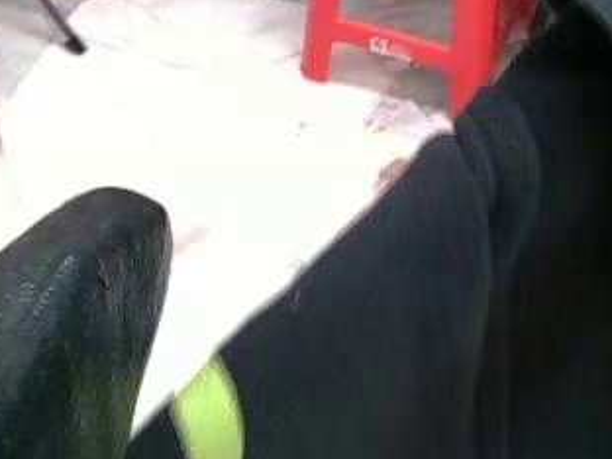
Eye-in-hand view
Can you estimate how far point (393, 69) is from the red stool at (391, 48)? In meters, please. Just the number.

0.122

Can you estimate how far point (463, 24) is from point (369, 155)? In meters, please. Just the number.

0.255

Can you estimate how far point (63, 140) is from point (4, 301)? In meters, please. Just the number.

1.268

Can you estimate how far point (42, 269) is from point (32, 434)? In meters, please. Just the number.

0.016

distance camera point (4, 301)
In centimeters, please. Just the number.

7.1

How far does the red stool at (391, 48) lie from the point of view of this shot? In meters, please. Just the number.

1.286

